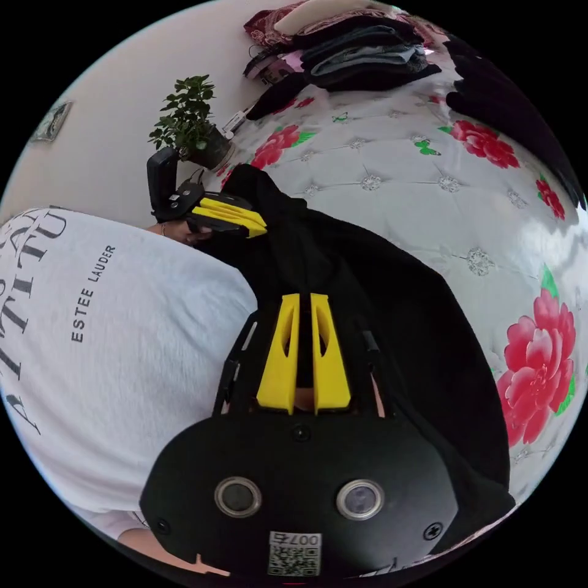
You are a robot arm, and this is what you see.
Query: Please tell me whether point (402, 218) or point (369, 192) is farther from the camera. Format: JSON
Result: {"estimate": "point (369, 192)"}
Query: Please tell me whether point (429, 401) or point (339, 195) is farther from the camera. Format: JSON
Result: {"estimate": "point (339, 195)"}
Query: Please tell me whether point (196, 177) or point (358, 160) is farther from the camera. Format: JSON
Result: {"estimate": "point (196, 177)"}
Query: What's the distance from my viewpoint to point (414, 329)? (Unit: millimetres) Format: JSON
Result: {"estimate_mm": 160}
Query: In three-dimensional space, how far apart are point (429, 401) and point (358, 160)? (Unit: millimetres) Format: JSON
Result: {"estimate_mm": 366}
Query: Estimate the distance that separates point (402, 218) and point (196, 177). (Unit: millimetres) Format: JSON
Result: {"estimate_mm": 1156}
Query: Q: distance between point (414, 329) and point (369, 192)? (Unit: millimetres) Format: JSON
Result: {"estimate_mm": 202}
